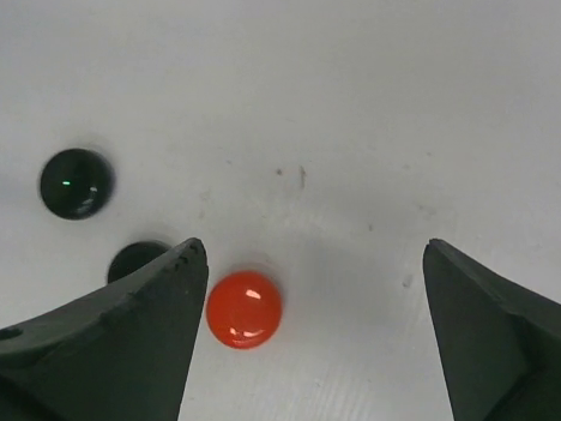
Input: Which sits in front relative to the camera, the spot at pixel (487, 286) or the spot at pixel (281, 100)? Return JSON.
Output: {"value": "spot at pixel (487, 286)"}
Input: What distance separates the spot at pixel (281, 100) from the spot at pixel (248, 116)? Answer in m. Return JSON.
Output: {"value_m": 0.025}
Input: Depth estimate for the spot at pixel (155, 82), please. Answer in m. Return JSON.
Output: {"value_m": 0.336}
